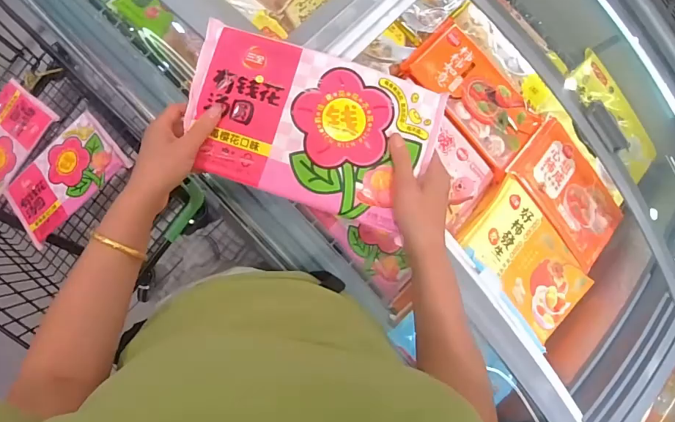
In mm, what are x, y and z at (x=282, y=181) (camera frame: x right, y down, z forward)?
(-58, -31, 469)

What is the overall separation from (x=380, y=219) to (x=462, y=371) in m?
0.180

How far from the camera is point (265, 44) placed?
0.459 m

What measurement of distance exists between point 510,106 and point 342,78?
49.8 cm

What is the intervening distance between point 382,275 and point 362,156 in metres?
0.374

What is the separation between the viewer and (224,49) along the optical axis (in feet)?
1.497

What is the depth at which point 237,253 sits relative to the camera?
1.370 metres

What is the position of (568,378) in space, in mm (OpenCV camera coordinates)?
(438, 294, 699)

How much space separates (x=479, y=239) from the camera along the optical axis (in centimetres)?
73.9

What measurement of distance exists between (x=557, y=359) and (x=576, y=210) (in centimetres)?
28.2

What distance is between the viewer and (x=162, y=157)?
40.6 centimetres

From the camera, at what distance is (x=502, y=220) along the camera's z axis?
0.752 meters

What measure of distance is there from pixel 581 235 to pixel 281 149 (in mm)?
664

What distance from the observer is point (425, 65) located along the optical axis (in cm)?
79.3

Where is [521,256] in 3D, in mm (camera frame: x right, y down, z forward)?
(336, 80, 760)

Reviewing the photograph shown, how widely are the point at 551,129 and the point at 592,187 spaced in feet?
0.496

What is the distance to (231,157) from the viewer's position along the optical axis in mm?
463

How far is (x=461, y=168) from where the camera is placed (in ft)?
2.650
